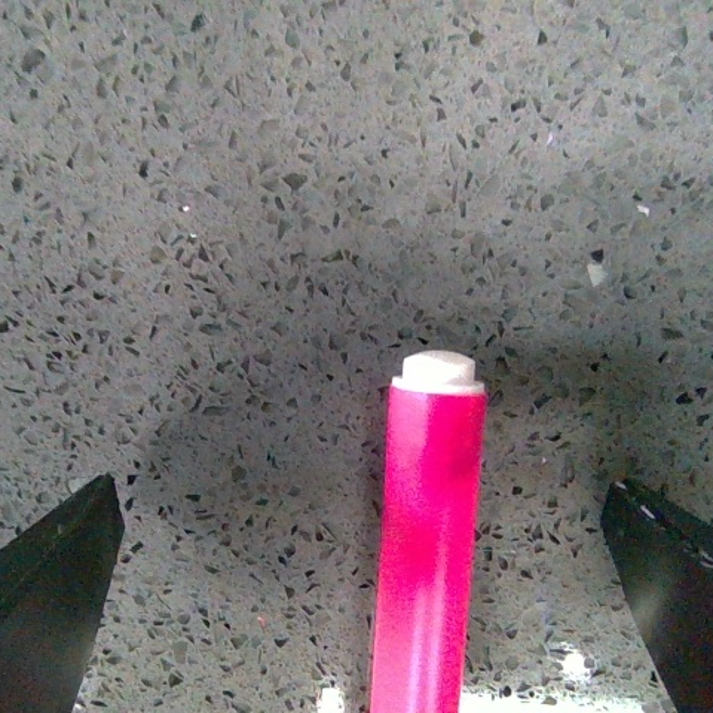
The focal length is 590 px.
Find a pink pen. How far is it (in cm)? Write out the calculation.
Location: (437, 400)
Opposite edges: (382, 530), (473, 536)
Apparent span = sqrt((473 - 382)**2 + (536 - 530)**2) = 91 px
Real span ~ 1.4 cm
Depth = focal length * real span / apparent span = 590 * 1.4 / 91 = 9.1 cm
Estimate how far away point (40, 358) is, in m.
0.107
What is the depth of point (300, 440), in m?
0.104
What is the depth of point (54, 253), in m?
0.106
